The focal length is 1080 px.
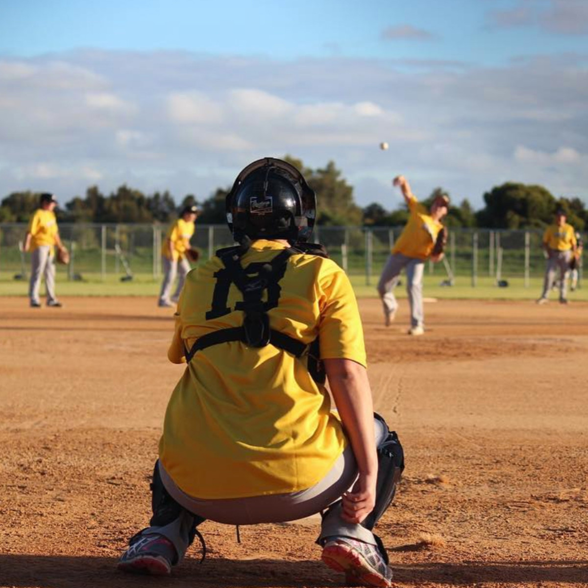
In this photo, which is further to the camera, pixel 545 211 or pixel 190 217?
pixel 545 211

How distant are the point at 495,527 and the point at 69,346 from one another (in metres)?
9.81

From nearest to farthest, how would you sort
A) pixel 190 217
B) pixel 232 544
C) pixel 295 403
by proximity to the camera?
pixel 295 403 < pixel 232 544 < pixel 190 217

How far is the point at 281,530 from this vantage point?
17.5ft

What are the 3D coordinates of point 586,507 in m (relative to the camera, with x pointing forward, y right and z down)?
(5.79, 1.57, 1.14)

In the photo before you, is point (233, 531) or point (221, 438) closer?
point (221, 438)

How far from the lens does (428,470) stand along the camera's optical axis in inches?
266

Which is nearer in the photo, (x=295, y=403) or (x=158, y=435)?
(x=295, y=403)

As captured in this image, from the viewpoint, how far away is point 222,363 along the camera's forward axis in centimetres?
391

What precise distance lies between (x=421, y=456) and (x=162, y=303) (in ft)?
51.3

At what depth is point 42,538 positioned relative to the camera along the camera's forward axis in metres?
5.02

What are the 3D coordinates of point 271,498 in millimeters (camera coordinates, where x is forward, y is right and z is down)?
(3873, -82, 733)

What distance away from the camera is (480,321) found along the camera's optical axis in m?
19.6

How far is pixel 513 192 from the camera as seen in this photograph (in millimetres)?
61719

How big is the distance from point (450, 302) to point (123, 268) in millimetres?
19112

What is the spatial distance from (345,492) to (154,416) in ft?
16.4

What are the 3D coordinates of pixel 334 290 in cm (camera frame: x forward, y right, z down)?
(392, 15, -1)

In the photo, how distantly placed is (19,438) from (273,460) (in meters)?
4.46

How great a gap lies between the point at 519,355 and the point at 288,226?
971 cm

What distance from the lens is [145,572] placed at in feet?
13.9

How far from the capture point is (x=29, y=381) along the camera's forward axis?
10828 mm

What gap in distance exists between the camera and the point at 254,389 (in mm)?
3852

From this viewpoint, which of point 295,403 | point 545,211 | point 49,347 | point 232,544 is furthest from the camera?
point 545,211
